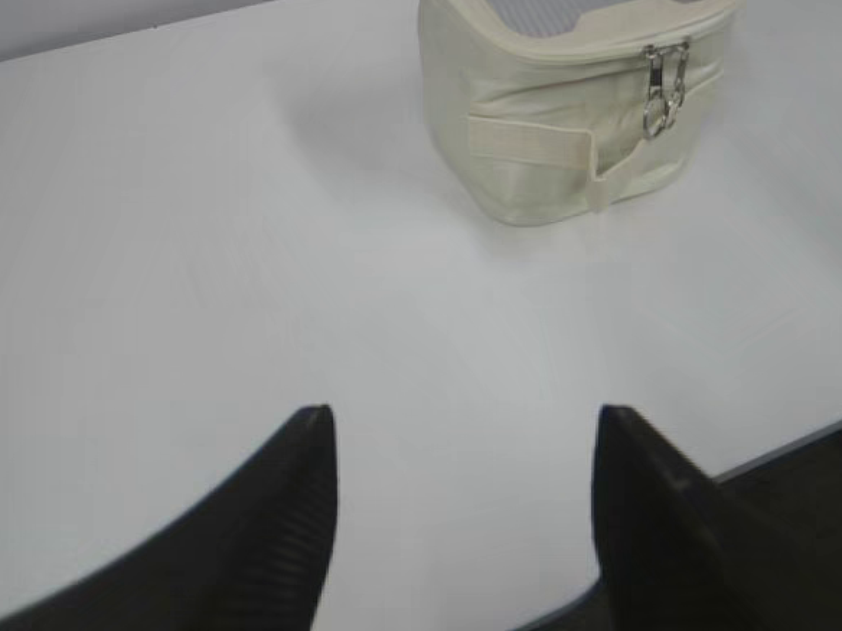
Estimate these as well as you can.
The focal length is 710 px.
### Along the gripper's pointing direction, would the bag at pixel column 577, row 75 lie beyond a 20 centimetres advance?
Yes

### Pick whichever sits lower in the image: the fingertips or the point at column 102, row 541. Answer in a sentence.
In the image, the point at column 102, row 541 appears lower than the fingertips.

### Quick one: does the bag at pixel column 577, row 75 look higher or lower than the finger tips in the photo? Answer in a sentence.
In the photo, the bag at pixel column 577, row 75 appears higher than the finger tips.

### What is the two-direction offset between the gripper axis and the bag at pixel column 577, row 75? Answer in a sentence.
You'd move 6.4 centimetres to the right and 3.3 centimetres up.

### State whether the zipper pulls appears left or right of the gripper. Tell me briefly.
Going by the photo, right.

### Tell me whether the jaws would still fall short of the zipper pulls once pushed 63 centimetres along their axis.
No

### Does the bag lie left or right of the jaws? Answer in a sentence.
It's right for the bag.

